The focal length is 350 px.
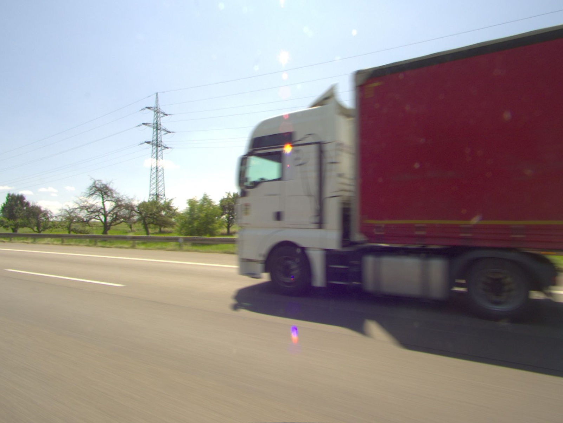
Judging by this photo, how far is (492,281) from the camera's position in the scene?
5.80 meters

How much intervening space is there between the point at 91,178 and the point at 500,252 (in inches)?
2159

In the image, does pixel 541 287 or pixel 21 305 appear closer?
pixel 541 287

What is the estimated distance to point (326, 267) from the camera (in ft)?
21.3

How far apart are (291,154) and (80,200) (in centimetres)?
4804

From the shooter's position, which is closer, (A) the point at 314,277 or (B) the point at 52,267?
(A) the point at 314,277

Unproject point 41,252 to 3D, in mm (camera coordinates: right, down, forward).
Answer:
(-11831, 1937, 17240)

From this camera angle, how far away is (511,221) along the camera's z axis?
192 inches

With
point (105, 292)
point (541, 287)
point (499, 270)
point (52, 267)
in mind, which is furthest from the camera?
point (52, 267)

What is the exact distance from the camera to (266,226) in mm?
7472

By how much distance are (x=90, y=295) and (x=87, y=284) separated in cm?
137

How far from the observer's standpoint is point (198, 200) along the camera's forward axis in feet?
140

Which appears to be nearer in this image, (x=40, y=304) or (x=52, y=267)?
(x=40, y=304)

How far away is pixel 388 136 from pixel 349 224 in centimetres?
160

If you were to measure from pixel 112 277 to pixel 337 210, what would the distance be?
6465mm

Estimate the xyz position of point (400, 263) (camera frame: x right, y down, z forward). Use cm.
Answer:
(200, 83, 575)

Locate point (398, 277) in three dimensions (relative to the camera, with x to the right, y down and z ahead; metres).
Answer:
(1.96, 1.06, 5.72)

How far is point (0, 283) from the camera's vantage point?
854 centimetres

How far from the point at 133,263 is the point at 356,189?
943 cm

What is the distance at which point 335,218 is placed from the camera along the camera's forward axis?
6419 mm

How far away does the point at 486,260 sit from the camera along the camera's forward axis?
5688 mm

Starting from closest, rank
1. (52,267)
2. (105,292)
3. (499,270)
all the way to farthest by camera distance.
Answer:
(499,270) → (105,292) → (52,267)

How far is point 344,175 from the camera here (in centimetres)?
635
